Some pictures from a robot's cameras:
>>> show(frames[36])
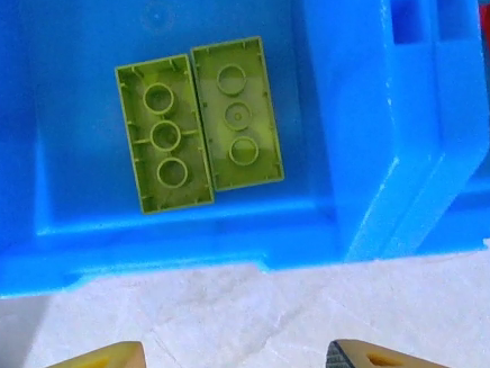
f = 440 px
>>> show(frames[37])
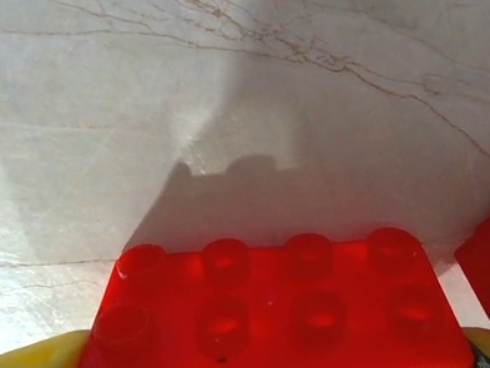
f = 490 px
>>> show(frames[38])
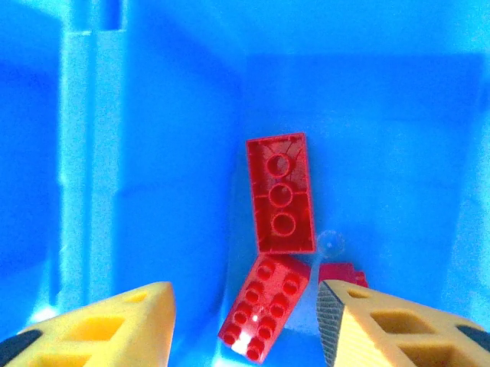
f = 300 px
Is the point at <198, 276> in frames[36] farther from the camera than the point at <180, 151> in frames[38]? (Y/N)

Y

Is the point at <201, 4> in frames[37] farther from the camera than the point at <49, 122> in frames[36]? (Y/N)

N

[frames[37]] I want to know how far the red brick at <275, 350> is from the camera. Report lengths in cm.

approx. 8.1 cm

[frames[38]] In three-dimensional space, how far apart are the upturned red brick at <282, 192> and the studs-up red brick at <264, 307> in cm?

approx. 6.9 cm

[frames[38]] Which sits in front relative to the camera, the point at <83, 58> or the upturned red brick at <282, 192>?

the point at <83, 58>

